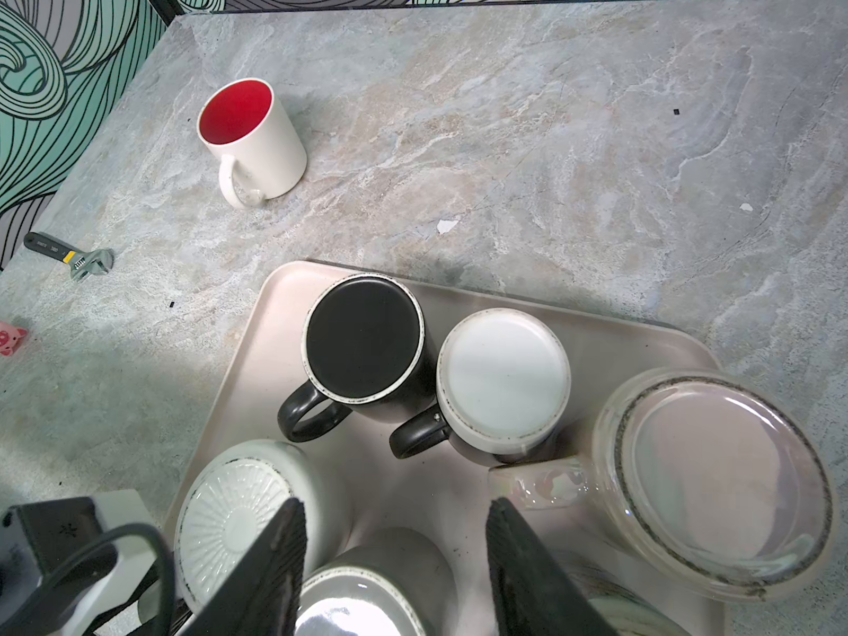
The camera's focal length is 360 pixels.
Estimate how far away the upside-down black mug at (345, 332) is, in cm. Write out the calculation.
Real size ≈ 8.0 cm
Edges: (335, 282), (361, 412)
Size in the image = √((361 - 335)² + (412 - 282)²) = 133 px
Depth = focal length × real size / size in the image = 360 × 8.0 / 133 = 21.7 cm
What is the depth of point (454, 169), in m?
0.371
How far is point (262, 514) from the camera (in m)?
0.200
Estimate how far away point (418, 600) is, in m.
0.158
